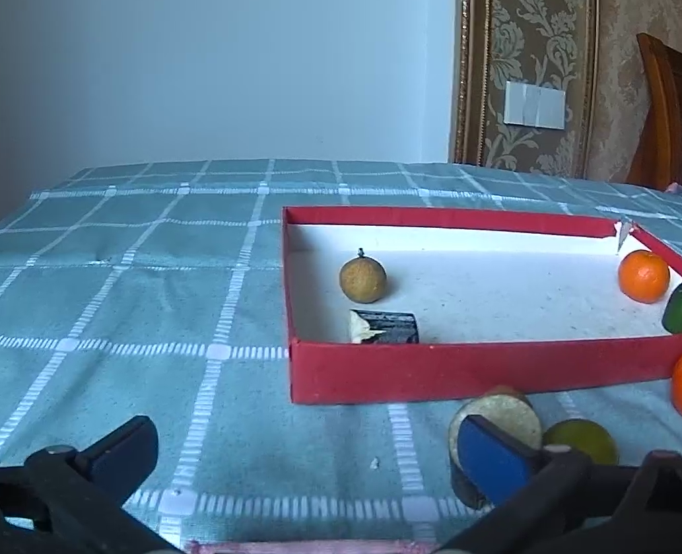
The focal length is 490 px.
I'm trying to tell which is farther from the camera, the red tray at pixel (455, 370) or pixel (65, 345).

pixel (65, 345)

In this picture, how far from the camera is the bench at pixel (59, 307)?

about 28.7 centimeters

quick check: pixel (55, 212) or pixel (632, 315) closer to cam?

pixel (632, 315)

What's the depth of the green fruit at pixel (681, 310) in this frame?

about 28.4 centimeters

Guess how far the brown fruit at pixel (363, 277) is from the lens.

about 29.3 centimeters

